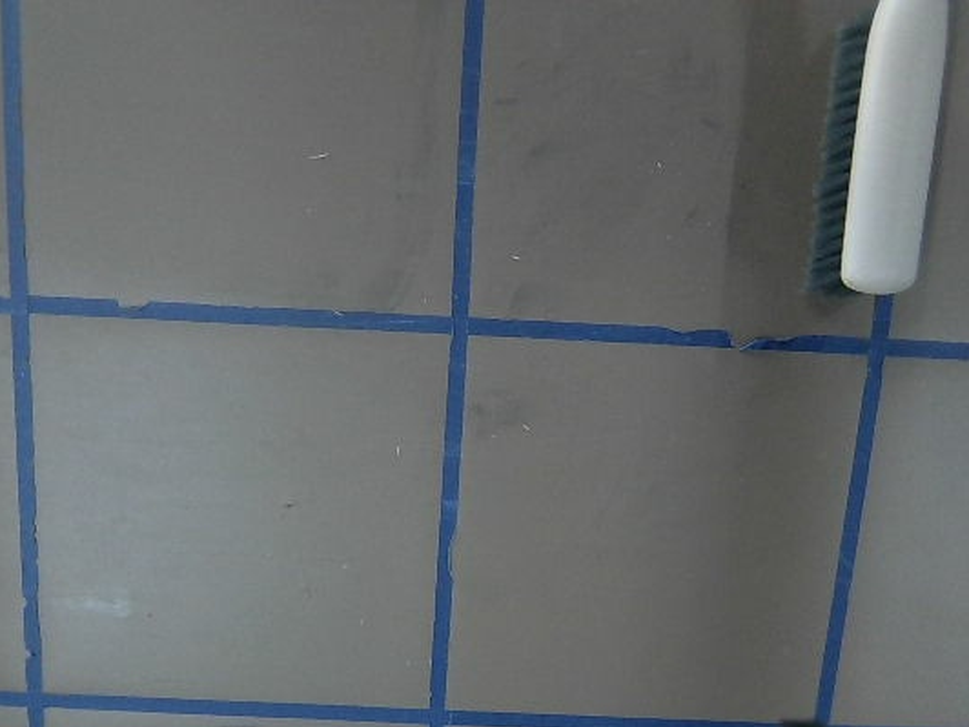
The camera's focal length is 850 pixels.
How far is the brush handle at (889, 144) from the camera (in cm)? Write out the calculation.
Real span ~ 3.7 cm
Edge pixels: (855, 140), (933, 150)
Apparent span = sqrt((933 - 855)**2 + (150 - 140)**2) = 79 px
Distance = focal length * real span / apparent span = 850 * 3.7 / 79 = 39.8 cm
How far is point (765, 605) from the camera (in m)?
0.506
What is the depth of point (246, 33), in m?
0.442
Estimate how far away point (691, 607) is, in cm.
50.6
